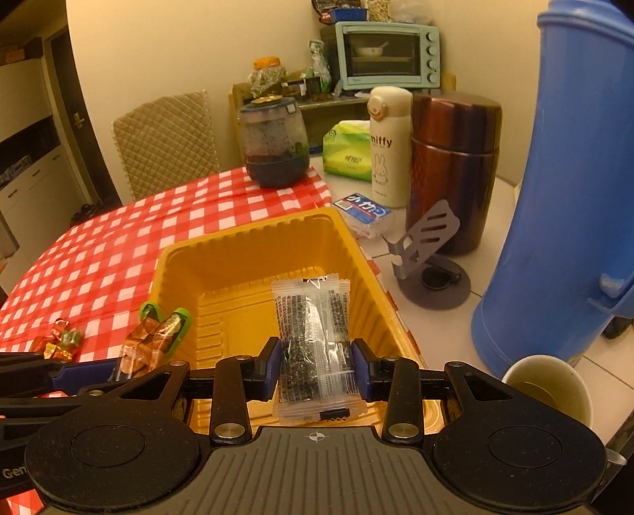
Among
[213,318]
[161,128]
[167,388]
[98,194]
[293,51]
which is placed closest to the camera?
[167,388]

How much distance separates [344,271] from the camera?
0.982 ft

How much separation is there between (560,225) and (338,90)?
1.12 m

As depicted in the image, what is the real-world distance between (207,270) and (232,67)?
1.20m

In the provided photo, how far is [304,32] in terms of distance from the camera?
1.02m

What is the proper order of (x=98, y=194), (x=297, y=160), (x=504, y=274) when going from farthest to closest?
1. (x=98, y=194)
2. (x=297, y=160)
3. (x=504, y=274)

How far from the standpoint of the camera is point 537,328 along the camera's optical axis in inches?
7.18

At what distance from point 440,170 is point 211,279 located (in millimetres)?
300

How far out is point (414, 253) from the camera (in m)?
0.30

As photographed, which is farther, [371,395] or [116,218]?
[116,218]

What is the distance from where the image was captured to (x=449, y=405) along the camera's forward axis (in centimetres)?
7.5

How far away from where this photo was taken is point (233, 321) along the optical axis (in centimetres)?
31.7

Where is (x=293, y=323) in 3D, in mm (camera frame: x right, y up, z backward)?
(-11, -24, -146)

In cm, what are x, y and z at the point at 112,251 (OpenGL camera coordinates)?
(-38.0, 4.1, -46.1)

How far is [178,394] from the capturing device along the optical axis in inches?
2.77

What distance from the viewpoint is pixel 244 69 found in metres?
1.08

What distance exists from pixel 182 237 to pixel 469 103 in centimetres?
45.8

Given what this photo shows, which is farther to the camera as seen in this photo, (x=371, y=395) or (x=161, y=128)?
(x=161, y=128)

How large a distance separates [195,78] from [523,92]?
4.300ft

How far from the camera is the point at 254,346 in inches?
11.49

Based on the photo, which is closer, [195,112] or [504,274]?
[504,274]

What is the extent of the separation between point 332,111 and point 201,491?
1451mm

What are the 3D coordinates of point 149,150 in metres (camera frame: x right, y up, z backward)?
(-0.691, 0.513, -1.016)
